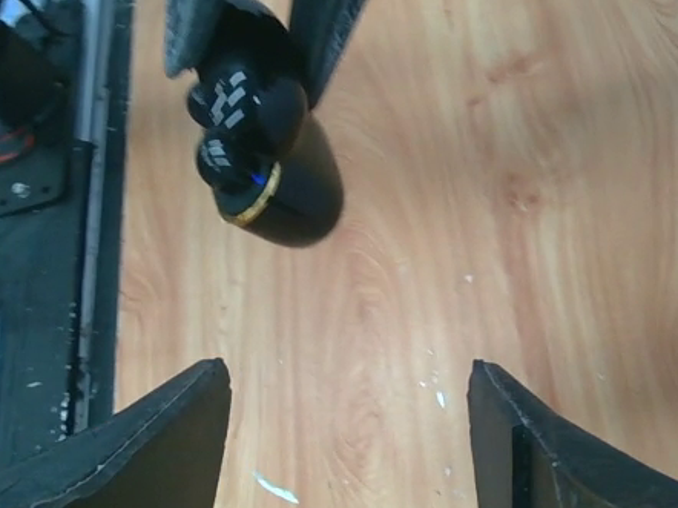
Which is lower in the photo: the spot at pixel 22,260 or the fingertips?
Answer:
the fingertips
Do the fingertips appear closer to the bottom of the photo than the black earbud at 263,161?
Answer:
yes
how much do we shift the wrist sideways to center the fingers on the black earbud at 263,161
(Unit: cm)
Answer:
left 1.6 centimeters
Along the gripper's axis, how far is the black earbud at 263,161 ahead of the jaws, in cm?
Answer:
approx. 3.0 centimeters
